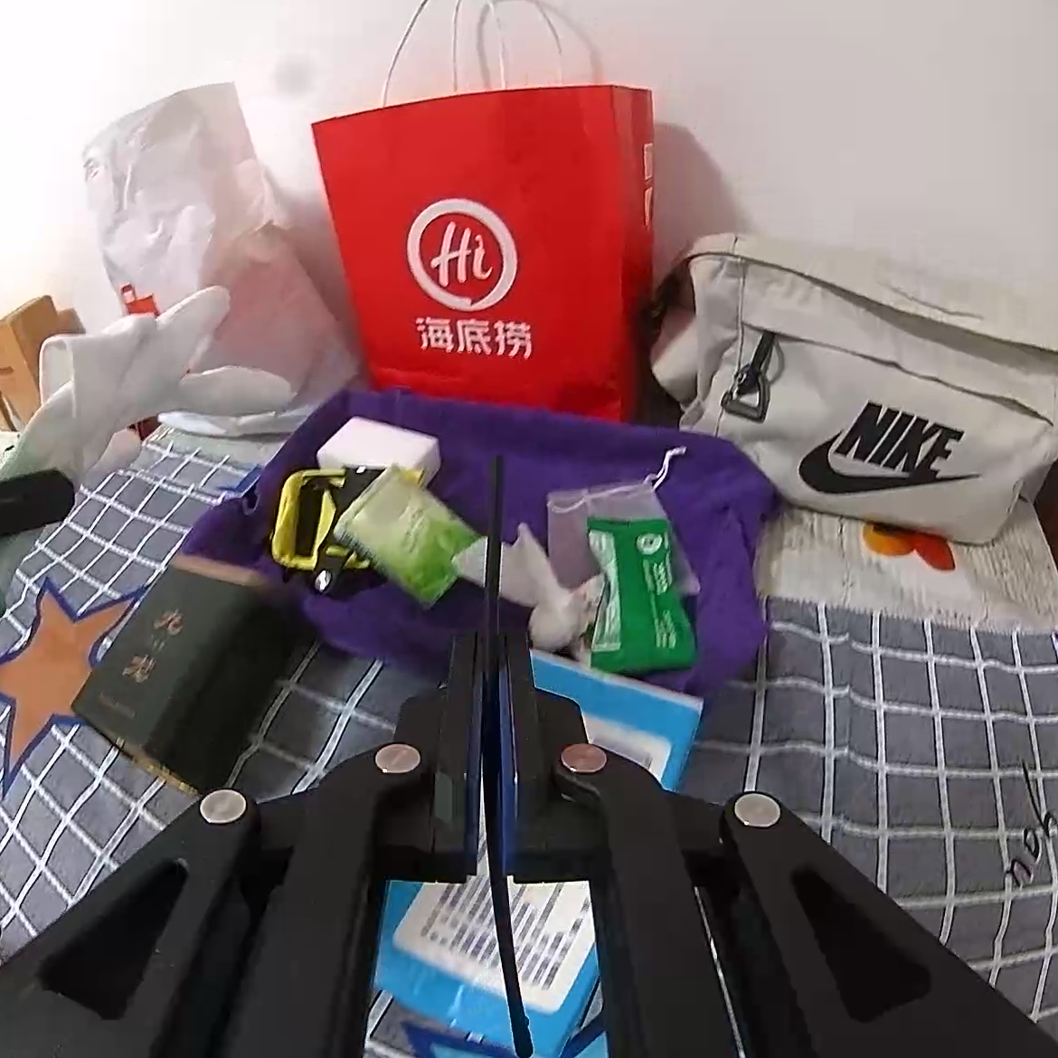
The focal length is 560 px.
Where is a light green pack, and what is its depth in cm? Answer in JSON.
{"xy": [410, 538], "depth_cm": 32.1}
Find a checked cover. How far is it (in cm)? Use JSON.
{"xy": [930, 749], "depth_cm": 21.5}
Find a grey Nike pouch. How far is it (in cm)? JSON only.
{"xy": [884, 396], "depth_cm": 29.1}
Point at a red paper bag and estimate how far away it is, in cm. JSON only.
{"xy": [505, 251], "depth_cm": 35.3}
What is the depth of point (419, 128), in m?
0.314
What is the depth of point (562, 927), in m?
0.150
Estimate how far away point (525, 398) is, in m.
0.427
